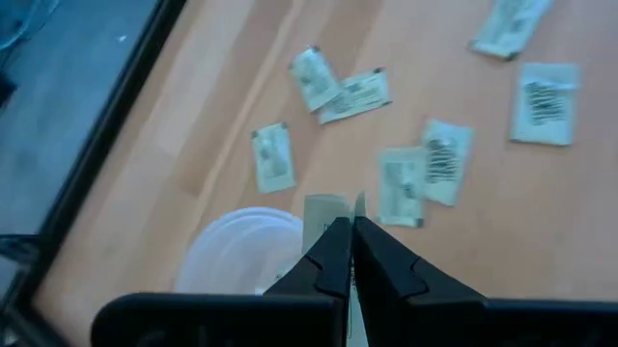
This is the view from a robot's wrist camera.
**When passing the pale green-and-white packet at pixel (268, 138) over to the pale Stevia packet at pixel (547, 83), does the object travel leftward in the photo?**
no

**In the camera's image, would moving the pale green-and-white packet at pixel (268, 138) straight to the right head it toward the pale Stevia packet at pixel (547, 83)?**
yes

